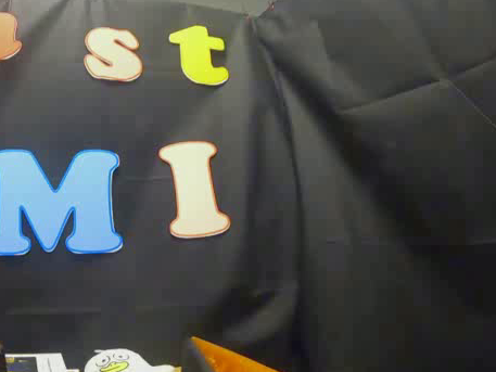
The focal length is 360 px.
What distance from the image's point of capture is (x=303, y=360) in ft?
2.815

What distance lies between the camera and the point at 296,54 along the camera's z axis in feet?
3.638

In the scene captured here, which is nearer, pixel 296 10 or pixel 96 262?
pixel 96 262

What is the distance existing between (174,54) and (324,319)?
3.272 ft

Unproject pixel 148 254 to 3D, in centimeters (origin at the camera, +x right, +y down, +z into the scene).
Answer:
(-25.3, 20.5, 88.4)

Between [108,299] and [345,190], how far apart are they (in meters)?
0.690

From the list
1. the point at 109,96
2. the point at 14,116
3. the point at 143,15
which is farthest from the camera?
the point at 143,15

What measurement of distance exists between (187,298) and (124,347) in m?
0.226

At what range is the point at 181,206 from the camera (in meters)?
0.951

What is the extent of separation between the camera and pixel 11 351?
2.147 feet

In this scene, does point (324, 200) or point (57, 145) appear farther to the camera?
point (324, 200)

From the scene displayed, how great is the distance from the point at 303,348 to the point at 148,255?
52.0cm

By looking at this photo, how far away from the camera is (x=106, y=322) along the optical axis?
79.7 cm

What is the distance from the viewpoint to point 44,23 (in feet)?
2.926

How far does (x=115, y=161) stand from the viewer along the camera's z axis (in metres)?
0.899

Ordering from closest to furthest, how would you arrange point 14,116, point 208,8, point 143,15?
point 14,116 → point 143,15 → point 208,8

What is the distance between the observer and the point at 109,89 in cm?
94.4

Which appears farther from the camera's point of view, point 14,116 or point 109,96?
point 109,96

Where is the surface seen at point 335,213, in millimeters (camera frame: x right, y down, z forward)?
(237, 75, 922)

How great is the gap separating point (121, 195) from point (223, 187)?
29.3 centimetres

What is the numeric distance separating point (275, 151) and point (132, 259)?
565mm

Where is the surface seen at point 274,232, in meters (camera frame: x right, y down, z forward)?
(0.080, 0.150, 1.035)

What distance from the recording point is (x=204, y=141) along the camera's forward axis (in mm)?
1037
